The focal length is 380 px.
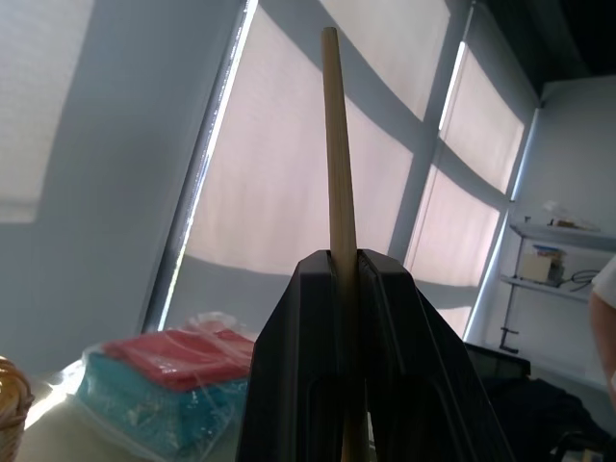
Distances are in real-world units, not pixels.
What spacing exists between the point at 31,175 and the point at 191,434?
59.8 centimetres

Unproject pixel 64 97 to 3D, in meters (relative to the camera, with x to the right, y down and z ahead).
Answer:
(-0.471, -0.261, 0.732)

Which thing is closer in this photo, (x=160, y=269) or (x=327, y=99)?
(x=327, y=99)

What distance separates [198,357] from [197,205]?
1.860 ft

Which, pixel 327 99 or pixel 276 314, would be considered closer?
pixel 276 314

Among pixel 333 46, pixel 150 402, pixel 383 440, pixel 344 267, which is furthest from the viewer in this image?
pixel 150 402

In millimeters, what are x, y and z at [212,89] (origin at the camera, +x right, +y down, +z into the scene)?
(-240, -360, 960)

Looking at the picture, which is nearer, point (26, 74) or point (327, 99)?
point (327, 99)

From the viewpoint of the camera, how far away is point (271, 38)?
1.048m

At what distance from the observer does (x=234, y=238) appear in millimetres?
1089

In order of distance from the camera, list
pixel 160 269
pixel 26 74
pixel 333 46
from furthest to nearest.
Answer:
pixel 160 269, pixel 26 74, pixel 333 46

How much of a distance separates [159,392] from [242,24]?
0.901 metres

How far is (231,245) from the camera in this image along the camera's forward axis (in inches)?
42.77

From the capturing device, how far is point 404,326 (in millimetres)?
65

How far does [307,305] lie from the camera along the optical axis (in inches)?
2.68

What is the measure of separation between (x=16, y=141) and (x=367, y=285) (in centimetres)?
83.1

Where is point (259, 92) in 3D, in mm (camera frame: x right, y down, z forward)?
(-133, -387, 1055)

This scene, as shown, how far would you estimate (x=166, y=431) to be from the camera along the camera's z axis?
403mm

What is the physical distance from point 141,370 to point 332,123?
17.33 inches

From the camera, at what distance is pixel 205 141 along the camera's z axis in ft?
3.186

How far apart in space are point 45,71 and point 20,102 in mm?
74

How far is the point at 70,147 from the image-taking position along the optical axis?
2.470ft

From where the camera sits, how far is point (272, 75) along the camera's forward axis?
107.7 cm
